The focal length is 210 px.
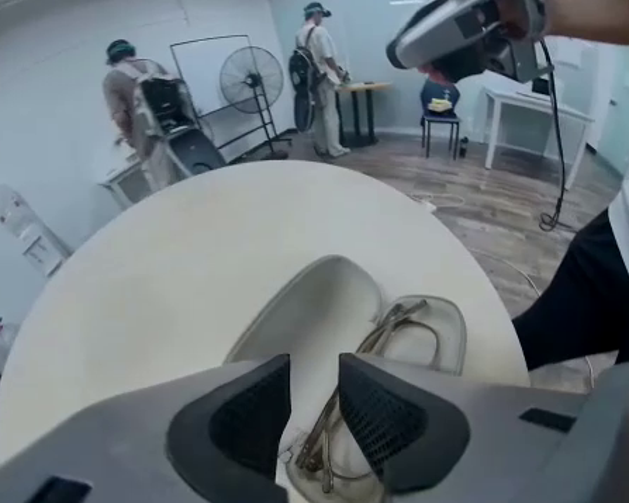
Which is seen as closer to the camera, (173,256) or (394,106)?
(173,256)

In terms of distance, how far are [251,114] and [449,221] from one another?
2989 millimetres

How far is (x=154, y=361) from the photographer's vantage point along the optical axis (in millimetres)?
180

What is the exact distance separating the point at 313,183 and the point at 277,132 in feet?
11.713

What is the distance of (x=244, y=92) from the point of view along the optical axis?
217.6 centimetres

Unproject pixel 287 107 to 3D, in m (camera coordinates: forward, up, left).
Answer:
(3.307, 2.545, 0.459)

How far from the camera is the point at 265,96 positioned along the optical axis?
223.8 cm

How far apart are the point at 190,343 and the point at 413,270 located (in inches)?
9.87

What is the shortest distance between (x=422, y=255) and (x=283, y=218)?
0.208 meters

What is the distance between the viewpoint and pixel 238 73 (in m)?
1.992

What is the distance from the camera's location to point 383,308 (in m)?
0.195

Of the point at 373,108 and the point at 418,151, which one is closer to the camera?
the point at 418,151

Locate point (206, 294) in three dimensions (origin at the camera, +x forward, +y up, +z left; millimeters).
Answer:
(240, -53, 132)

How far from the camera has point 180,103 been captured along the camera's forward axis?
103.9 centimetres

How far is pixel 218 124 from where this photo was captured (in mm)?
2403

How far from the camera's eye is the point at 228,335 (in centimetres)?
19.6

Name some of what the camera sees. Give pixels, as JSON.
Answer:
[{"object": "glasses case", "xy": [334, 294]}]

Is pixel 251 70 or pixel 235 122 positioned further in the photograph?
pixel 235 122
